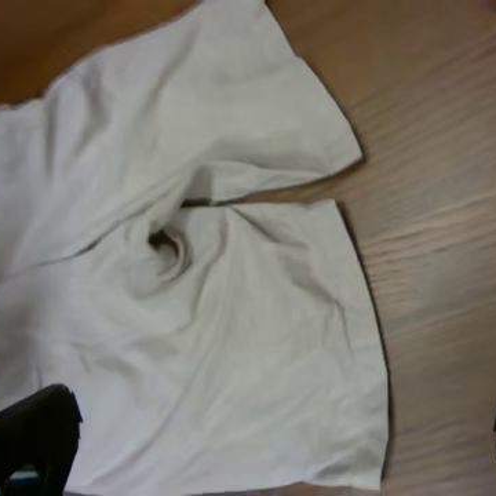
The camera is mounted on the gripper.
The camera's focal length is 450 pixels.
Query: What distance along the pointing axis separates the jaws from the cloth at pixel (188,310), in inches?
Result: 12.7 in
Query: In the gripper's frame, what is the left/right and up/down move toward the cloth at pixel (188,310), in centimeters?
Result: left 10.5 cm; down 18.3 cm
